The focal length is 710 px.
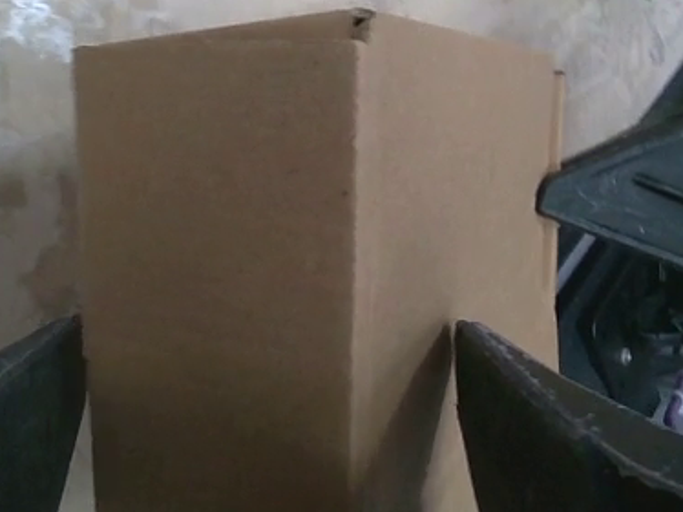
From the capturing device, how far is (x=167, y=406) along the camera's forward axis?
0.370 feet

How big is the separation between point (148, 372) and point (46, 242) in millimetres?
105

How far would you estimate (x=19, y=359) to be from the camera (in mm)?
113

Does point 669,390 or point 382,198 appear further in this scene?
point 669,390

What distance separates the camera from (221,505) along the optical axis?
11.1 cm

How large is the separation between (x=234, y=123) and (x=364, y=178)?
0.065 ft

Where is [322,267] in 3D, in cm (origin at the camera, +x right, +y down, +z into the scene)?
(-0.3, 0.2, 9.7)

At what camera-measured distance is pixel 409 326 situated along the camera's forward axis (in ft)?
0.396

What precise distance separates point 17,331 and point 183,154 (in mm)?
122

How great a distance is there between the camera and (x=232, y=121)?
0.097 m

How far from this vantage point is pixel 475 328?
13.8cm

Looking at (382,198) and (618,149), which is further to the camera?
(618,149)

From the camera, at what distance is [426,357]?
132 mm

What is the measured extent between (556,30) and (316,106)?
1.071ft

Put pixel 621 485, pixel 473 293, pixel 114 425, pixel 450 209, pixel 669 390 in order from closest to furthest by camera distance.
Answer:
1. pixel 621 485
2. pixel 114 425
3. pixel 450 209
4. pixel 473 293
5. pixel 669 390

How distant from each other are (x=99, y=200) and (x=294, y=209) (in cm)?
3.5

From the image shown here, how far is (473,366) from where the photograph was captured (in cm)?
12.8

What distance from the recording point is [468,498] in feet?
0.545

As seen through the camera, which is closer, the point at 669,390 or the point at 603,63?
the point at 603,63

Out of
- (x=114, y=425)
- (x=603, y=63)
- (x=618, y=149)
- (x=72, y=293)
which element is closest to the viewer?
(x=114, y=425)

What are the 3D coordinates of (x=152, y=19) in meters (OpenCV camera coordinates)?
(-0.059, -0.074, 0.216)

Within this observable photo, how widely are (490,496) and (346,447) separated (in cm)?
3.2

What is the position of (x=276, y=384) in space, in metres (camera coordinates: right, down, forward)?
(-0.009, 0.018, 0.103)
